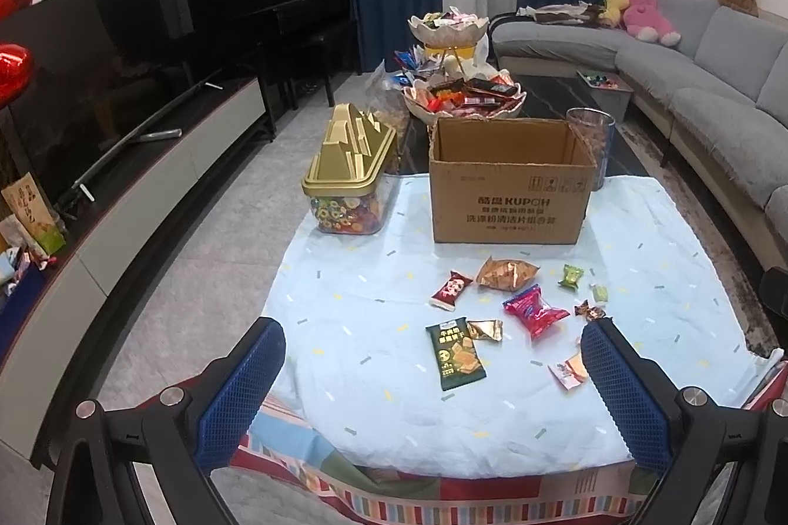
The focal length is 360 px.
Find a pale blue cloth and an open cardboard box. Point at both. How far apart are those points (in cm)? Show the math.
Pale blue cloth: pixel (378, 382), depth ≈ 39.0 cm
Open cardboard box: pixel (509, 182), depth ≈ 48.1 cm
Difference across the image ≈ 29.4 cm
Depth difference = 48.1 - 39.0 = 9.1 cm
Total distance = √(difference across the image² + depth difference²) = √(29.4² + 9.1²) = 30.8 cm
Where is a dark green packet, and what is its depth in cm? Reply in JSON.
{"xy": [455, 347], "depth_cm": 41.1}
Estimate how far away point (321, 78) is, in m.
2.42
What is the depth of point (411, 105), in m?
0.76
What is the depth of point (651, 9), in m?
1.89
